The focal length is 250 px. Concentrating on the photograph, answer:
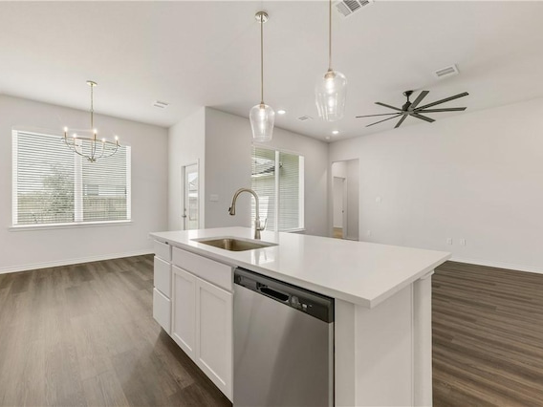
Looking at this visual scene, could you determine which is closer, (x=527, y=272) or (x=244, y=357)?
(x=244, y=357)

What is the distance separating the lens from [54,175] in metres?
4.73

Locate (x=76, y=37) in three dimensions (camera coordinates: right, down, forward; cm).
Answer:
(-208, -178, 272)

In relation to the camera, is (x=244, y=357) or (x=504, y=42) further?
(x=504, y=42)

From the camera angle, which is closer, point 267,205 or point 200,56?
point 200,56

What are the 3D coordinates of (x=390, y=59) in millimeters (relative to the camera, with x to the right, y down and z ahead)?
(1486, -1789, 3080)

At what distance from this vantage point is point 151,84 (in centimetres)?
382

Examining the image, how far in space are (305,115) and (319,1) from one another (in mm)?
2979

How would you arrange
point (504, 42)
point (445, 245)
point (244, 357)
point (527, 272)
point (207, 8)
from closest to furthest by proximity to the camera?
point (244, 357) → point (207, 8) → point (504, 42) → point (527, 272) → point (445, 245)

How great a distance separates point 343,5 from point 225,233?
235cm

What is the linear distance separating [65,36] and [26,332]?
2995mm

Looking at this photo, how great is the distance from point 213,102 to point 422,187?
4809 millimetres

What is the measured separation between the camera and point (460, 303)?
9.46ft

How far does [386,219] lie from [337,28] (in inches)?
191

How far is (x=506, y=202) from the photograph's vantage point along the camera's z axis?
4.52m

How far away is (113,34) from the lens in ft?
8.79

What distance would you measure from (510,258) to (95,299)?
667cm

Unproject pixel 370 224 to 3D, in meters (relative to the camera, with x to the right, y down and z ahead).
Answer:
(2.63, 0.55, 6.56)

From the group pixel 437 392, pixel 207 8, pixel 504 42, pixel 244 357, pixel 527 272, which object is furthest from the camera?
pixel 527 272

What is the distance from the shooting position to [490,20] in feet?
7.80

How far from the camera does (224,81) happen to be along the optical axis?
12.2 feet

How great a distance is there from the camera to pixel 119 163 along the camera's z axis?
545cm

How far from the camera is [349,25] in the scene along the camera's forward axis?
2.48 meters
